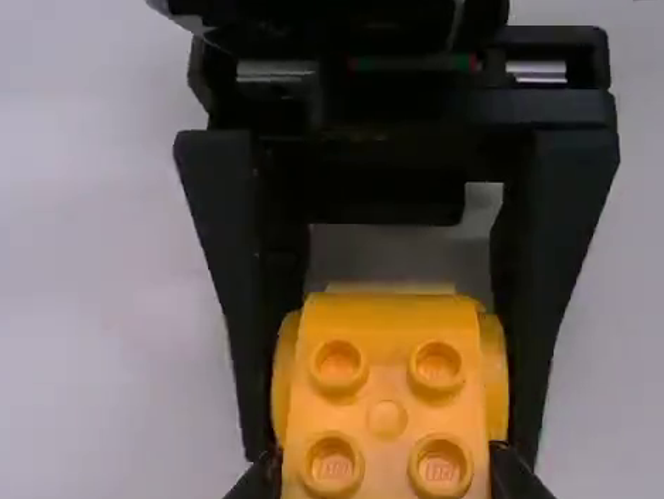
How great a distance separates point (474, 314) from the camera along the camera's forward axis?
98mm

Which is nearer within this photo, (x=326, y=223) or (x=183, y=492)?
(x=183, y=492)

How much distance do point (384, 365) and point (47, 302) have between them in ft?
0.462

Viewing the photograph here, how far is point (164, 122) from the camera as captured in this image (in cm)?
24.3

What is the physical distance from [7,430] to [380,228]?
12.8 centimetres

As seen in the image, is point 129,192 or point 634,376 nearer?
point 634,376

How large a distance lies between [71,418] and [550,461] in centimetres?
13.5

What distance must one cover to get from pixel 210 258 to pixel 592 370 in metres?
0.113

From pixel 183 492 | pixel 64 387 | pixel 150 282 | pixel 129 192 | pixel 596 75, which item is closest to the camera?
pixel 596 75

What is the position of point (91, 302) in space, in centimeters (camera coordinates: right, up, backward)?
(-7.9, -1.8, -18.8)

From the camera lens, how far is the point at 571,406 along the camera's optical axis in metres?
0.150

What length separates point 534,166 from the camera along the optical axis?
119mm

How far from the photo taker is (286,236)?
5.96 inches

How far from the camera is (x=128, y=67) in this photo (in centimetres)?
27.0

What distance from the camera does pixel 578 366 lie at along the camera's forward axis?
157 millimetres

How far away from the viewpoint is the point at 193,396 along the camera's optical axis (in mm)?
164

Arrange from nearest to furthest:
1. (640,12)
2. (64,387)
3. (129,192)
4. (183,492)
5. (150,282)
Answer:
(183,492)
(64,387)
(150,282)
(129,192)
(640,12)

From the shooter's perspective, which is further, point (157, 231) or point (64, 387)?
point (157, 231)

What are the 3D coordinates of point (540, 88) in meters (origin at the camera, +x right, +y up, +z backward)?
(0.050, 0.039, -0.131)

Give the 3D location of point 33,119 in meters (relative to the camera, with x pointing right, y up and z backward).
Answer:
(-0.127, 0.055, -0.251)

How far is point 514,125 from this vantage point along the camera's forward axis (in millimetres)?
121

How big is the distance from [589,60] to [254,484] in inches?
4.64

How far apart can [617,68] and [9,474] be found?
27.4 cm
